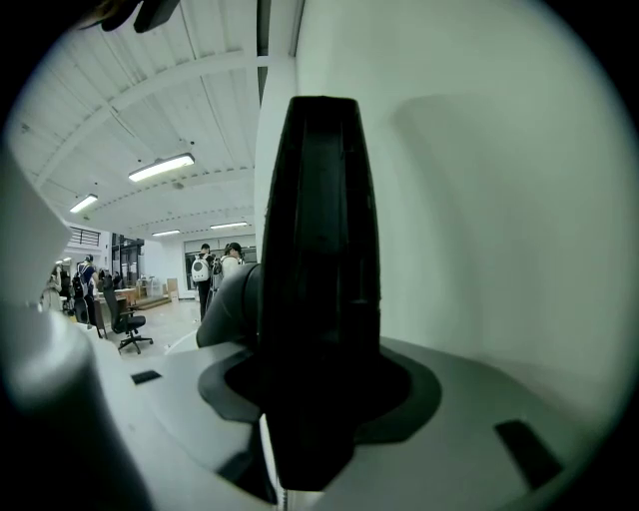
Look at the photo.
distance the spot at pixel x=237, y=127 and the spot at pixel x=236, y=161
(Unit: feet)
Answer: 2.4ft.
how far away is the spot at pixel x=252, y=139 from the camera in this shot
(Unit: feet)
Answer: 5.8ft.
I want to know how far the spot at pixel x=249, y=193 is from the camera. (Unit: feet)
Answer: 11.0ft.
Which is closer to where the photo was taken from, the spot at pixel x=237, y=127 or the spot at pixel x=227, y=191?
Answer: The spot at pixel x=237, y=127.
